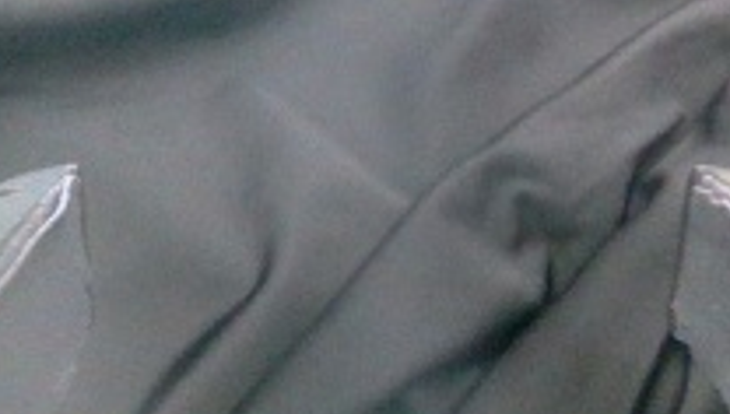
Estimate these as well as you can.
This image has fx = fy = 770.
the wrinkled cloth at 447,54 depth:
19.8 cm.
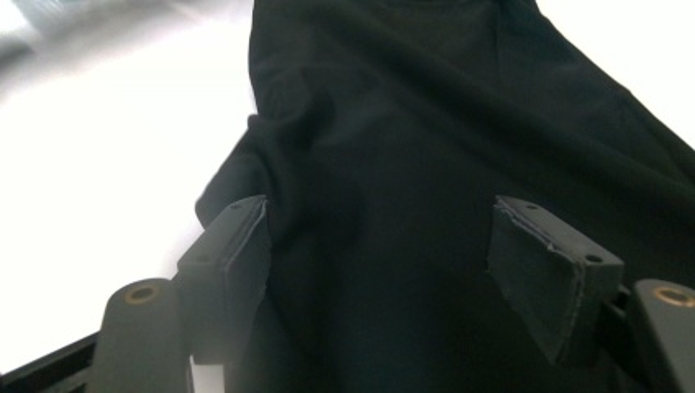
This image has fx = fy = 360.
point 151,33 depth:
27.3 cm.
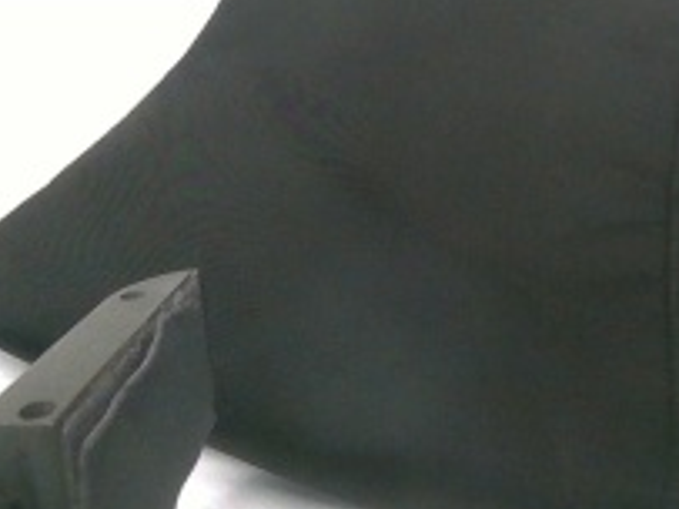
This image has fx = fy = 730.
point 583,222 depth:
16.9 cm.
